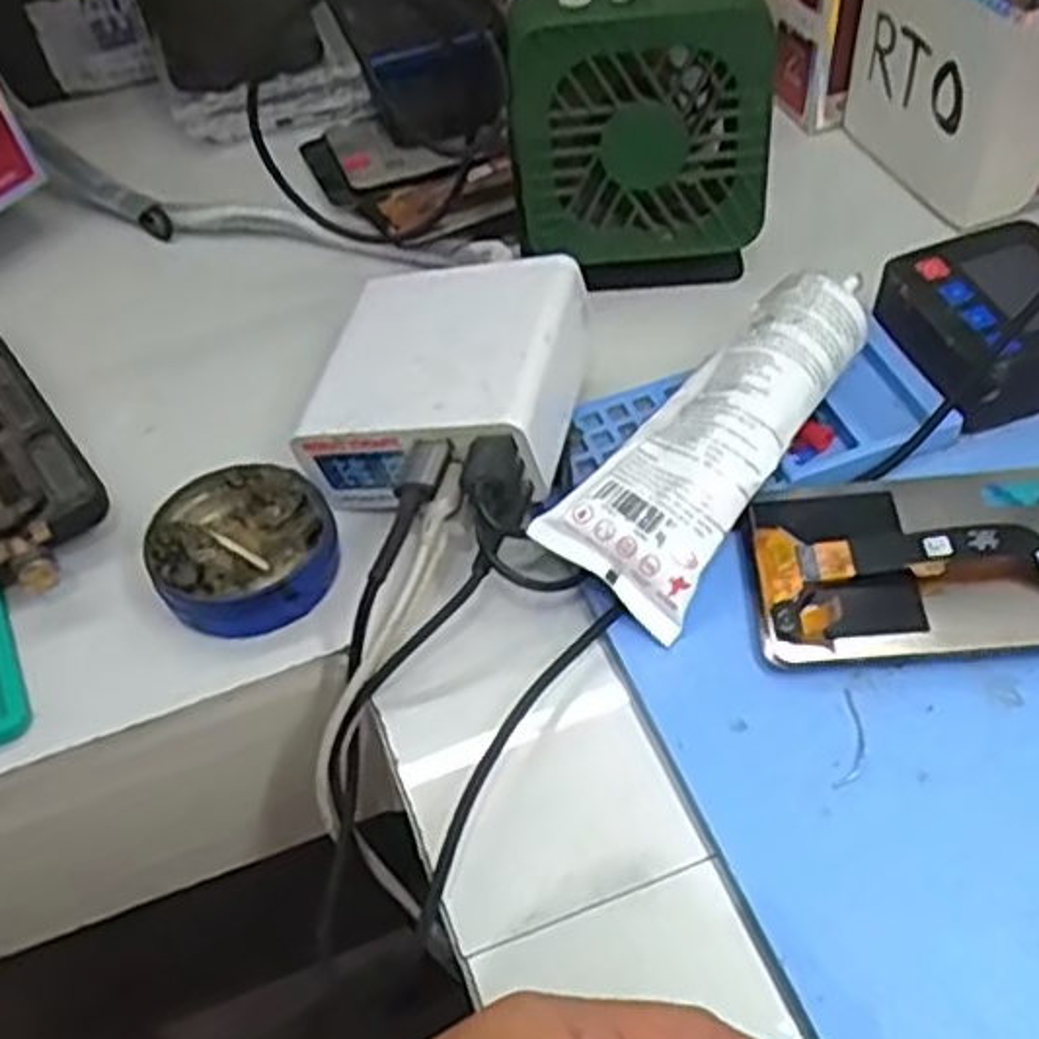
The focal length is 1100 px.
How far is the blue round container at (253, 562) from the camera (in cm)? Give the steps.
Endpoints: (142, 551), (340, 551)
True size ≈ 6.8 cm
Apparent size = 340 − 142 = 198 px
Depth = focal length × true size / apparent size = 1100 × 6.8 / 198 = 37.8 cm
